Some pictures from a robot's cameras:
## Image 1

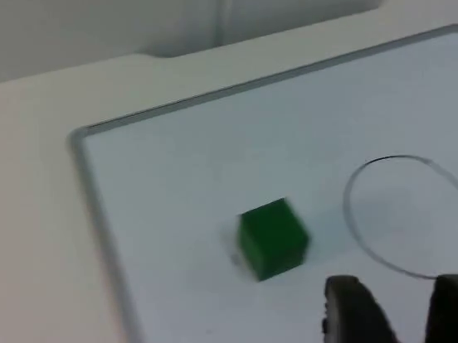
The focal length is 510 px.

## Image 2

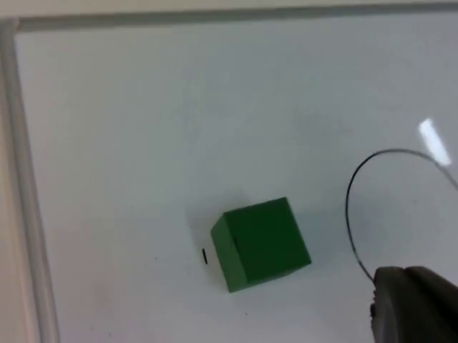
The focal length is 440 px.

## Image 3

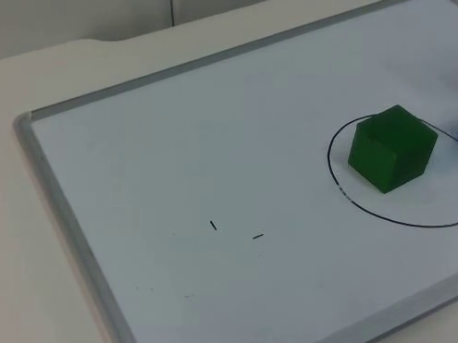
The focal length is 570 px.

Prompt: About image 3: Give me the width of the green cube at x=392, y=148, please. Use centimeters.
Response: Roughly 7.8 centimeters

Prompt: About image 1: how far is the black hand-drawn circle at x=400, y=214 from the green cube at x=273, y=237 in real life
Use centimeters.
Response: Roughly 16.1 centimeters

